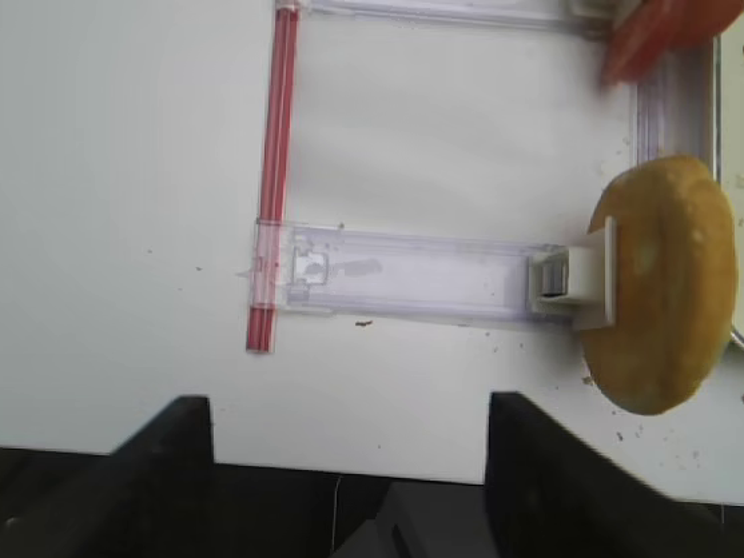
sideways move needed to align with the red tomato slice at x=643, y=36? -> 117 mm right.
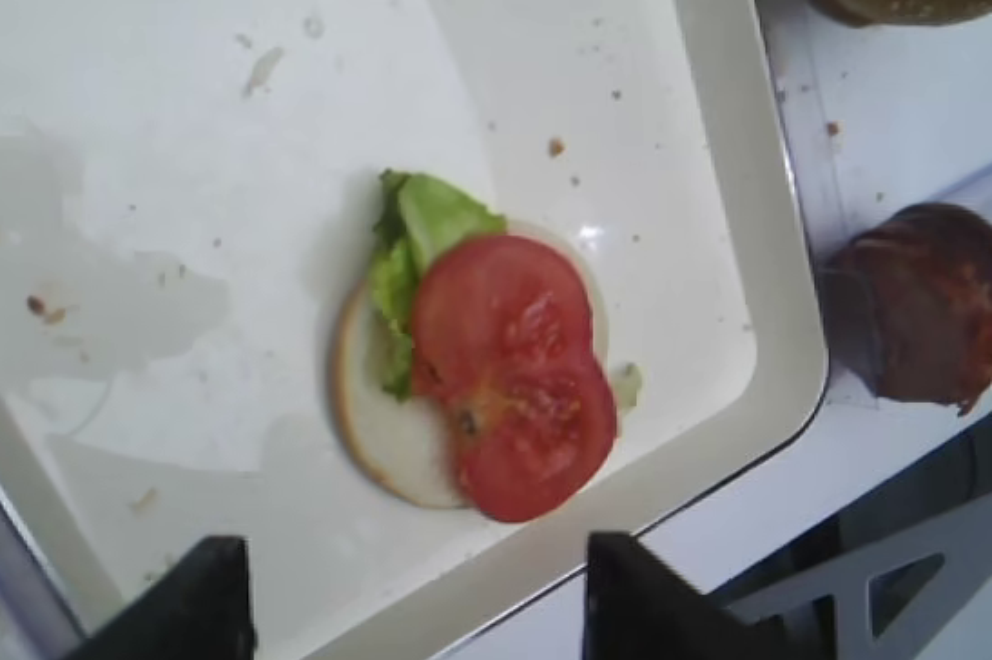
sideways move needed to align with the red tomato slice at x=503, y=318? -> 25 mm right.
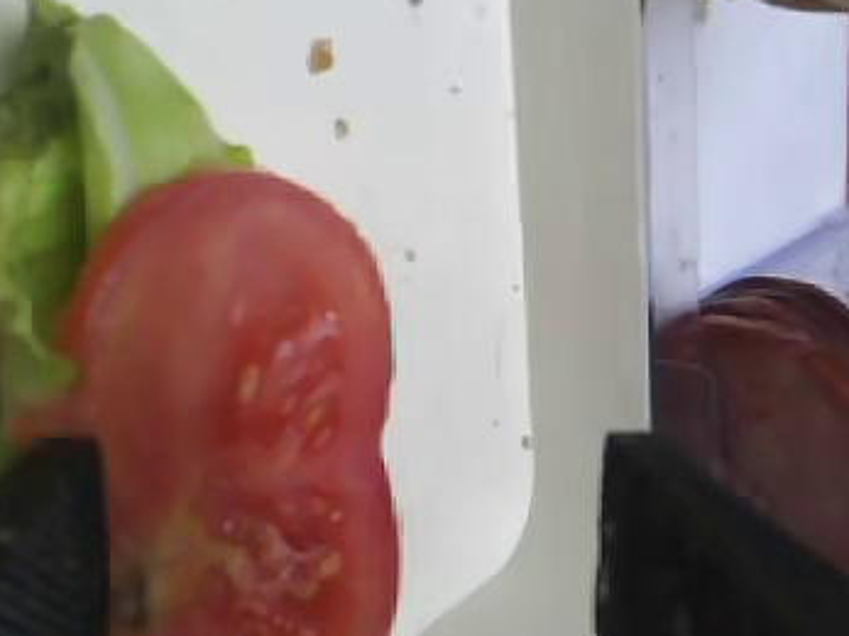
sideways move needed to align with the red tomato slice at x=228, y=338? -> 15 mm left.
